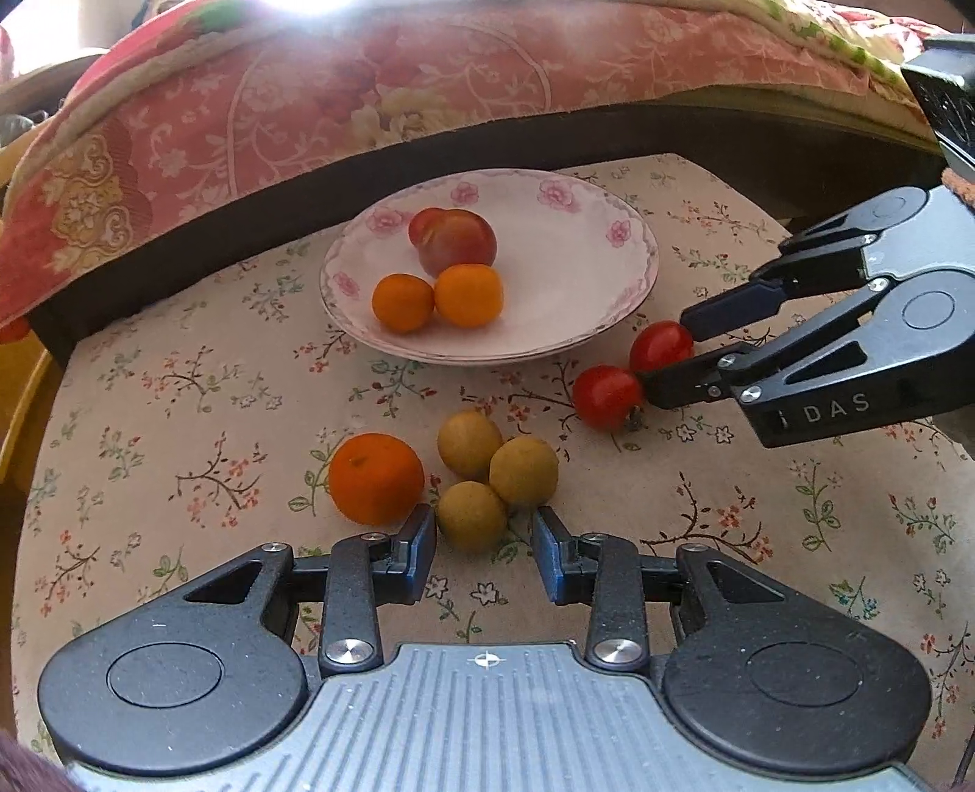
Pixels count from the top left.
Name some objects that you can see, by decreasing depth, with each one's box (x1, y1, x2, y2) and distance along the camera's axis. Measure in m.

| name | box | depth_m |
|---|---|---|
| white floral plate | [321, 169, 658, 366] | 0.256 |
| small orange fruit | [371, 274, 434, 334] | 0.212 |
| small orange fruit | [434, 264, 504, 328] | 0.211 |
| round tan fruit | [437, 410, 503, 481] | 0.173 |
| round tan fruit | [489, 436, 559, 508] | 0.159 |
| small orange fruit | [328, 433, 425, 526] | 0.158 |
| round tan fruit | [436, 481, 507, 554] | 0.156 |

